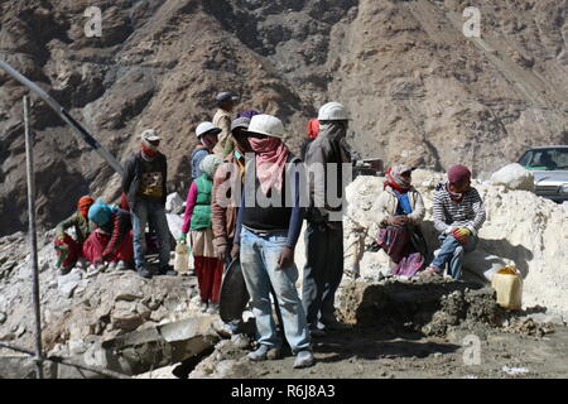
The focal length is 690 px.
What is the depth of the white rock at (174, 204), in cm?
1118.8
